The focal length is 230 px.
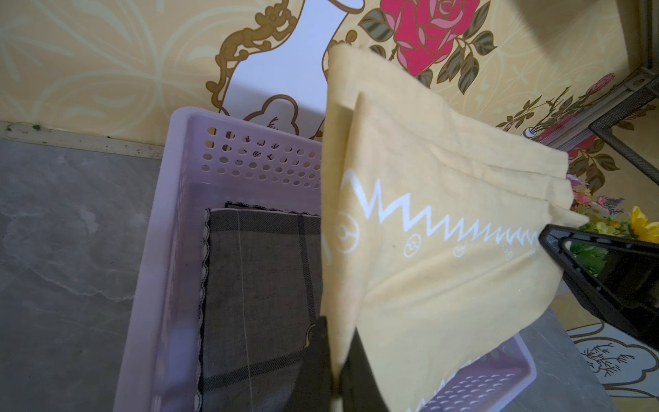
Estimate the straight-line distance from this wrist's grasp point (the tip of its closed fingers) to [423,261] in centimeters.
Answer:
7.1

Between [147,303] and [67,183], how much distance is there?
0.530ft

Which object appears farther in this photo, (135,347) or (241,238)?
(241,238)

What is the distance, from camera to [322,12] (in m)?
0.22

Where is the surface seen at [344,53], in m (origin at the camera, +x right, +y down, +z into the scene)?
(0.006, -0.056, 0.095)

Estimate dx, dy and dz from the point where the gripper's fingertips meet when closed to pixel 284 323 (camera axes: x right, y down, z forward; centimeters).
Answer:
(-4.0, 4.8, 9.9)

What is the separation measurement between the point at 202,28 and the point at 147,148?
13.7 centimetres

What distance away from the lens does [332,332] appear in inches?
2.93

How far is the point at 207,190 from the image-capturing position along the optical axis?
0.815ft

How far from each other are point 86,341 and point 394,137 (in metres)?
0.22

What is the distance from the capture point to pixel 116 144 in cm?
23.6

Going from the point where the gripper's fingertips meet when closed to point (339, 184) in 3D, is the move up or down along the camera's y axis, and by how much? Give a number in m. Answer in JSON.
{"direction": "up", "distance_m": 0.056}

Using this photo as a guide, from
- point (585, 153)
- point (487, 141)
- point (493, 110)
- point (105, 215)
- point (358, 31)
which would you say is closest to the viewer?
point (487, 141)

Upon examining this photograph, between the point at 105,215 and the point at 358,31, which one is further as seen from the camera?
the point at 358,31

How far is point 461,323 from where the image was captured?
0.17m

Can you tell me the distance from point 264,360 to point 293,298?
0.05 m

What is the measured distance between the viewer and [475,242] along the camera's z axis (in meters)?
0.16

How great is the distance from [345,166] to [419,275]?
0.292 feet

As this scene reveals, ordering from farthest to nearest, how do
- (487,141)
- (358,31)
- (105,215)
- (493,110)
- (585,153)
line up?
(585,153), (493,110), (358,31), (105,215), (487,141)

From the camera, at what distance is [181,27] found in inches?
7.60

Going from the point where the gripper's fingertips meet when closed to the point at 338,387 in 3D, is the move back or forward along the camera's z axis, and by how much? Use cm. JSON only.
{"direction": "back", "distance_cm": 3.3}

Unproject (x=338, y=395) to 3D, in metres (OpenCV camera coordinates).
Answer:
(0.002, 0.048, 0.060)

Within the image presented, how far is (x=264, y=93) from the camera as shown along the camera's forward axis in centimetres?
26.1

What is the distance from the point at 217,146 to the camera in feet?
0.72

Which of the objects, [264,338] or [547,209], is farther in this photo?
[547,209]

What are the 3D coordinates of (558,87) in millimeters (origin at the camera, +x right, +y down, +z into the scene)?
(420, -195, 424)

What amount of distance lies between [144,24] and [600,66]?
679 mm
